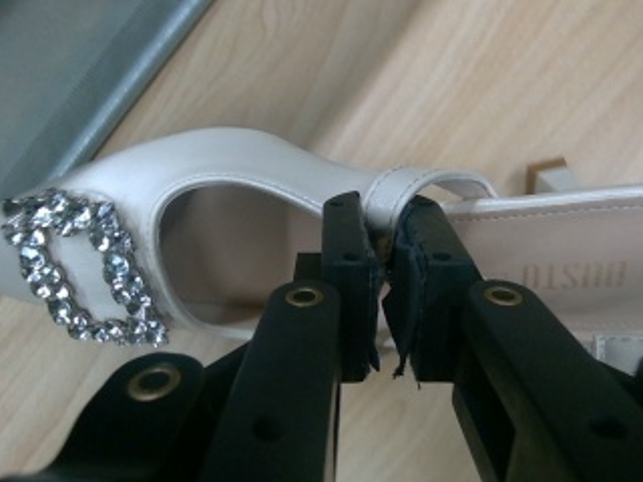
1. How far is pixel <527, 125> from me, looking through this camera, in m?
It's about 0.181 m away.
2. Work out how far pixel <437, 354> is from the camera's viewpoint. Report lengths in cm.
Approximately 8.6 cm.
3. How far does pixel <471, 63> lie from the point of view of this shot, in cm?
Looks like 18.8 cm.
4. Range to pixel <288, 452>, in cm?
Roughly 4.9 cm from the viewpoint.
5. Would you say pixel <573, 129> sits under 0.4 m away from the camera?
Yes
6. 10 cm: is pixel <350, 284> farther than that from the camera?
No
